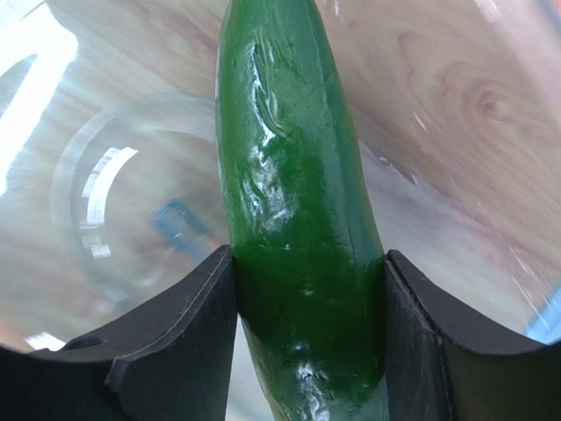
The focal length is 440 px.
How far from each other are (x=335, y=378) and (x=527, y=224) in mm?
132

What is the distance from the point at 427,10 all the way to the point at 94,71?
135 millimetres

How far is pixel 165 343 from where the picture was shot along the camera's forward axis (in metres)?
0.076

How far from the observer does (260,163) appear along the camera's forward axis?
119 millimetres

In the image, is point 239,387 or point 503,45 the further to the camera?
point 239,387

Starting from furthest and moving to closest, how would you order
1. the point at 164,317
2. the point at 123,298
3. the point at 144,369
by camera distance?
1. the point at 123,298
2. the point at 164,317
3. the point at 144,369

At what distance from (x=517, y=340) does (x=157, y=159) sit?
15.2cm

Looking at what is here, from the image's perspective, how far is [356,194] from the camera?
4.86 inches

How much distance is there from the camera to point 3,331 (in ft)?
0.662

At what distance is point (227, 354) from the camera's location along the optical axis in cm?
12.4

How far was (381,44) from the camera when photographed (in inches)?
7.00

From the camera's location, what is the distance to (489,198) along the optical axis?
0.196 meters

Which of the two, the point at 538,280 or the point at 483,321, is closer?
the point at 483,321

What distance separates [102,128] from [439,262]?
0.158 meters

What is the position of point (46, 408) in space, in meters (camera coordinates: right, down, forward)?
(-0.024, 0.021, 0.048)

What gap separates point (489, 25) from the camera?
17.7 centimetres

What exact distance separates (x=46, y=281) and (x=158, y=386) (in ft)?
0.496

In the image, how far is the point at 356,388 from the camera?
0.408ft

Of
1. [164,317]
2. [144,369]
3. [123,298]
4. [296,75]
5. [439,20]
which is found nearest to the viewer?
[144,369]

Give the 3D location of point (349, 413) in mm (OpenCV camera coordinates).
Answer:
(20, 58, 125)

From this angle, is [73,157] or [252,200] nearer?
[252,200]

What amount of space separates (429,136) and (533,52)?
5.6 centimetres

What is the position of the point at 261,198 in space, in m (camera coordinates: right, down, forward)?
(-0.005, -0.003, 0.121)
